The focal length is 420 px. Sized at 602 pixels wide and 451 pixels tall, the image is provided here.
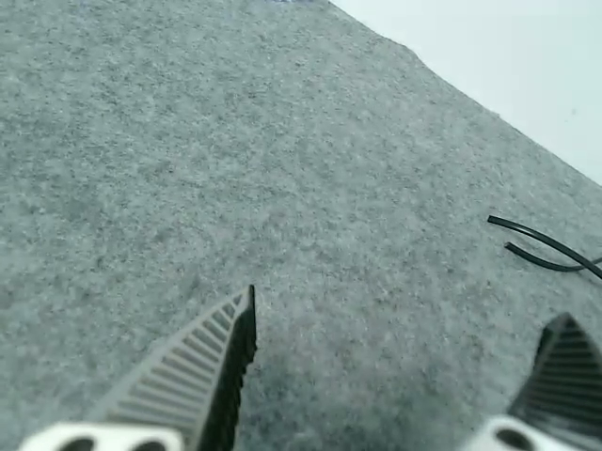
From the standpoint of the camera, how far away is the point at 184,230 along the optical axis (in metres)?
0.210

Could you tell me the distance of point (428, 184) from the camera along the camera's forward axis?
0.307m

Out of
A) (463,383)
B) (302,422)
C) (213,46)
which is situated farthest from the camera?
(213,46)

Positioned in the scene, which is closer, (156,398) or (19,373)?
(156,398)

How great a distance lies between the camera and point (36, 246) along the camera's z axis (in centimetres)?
18.0

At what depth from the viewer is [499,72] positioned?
391 mm

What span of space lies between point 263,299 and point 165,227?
0.059 metres

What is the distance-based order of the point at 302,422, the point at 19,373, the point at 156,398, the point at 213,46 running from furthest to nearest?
the point at 213,46, the point at 302,422, the point at 19,373, the point at 156,398

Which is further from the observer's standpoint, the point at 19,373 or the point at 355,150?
the point at 355,150

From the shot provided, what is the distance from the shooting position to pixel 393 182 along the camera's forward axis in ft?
0.962

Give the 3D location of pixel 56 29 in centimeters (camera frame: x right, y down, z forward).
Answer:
(-14.5, -11.9, 25.5)

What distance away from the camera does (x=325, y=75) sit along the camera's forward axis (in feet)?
1.101

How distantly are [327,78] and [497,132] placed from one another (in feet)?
0.567

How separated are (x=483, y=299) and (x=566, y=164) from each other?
0.748 ft

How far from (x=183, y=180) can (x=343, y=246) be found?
96 mm

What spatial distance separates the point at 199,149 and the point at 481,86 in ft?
0.968

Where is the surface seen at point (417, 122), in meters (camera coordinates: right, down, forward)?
(0.097, -0.086, 0.349)

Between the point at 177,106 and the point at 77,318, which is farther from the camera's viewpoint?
the point at 177,106

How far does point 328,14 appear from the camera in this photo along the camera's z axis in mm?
395

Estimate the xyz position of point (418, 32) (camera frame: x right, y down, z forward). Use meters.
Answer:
(0.112, -0.183, 0.401)

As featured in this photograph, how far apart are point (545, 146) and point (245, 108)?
30.2cm

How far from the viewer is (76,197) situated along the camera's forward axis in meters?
0.199

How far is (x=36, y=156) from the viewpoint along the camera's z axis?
0.665 ft
